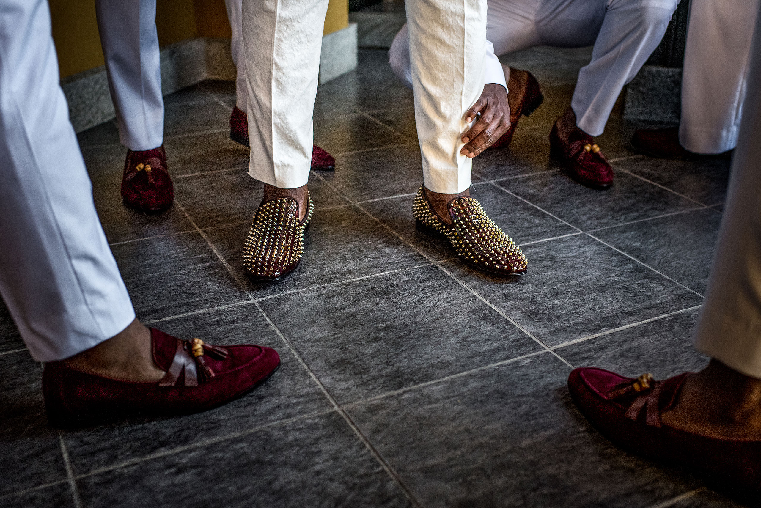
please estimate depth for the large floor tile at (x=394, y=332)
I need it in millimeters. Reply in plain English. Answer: The depth of the large floor tile at (x=394, y=332) is 1539 mm.
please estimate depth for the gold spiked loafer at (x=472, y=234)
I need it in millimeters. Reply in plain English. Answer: The depth of the gold spiked loafer at (x=472, y=234) is 1730 mm.
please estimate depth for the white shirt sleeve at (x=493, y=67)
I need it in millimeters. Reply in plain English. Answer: The depth of the white shirt sleeve at (x=493, y=67) is 1807 mm.
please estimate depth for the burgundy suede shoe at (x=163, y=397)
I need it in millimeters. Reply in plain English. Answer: The depth of the burgundy suede shoe at (x=163, y=397) is 1338 mm.
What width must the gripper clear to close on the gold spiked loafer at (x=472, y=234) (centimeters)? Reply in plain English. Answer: The span of the gold spiked loafer at (x=472, y=234) from edge to edge is 8.5 cm.
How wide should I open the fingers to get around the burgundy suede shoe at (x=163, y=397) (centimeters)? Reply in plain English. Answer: In reality, the burgundy suede shoe at (x=163, y=397) is 11.4 cm wide.
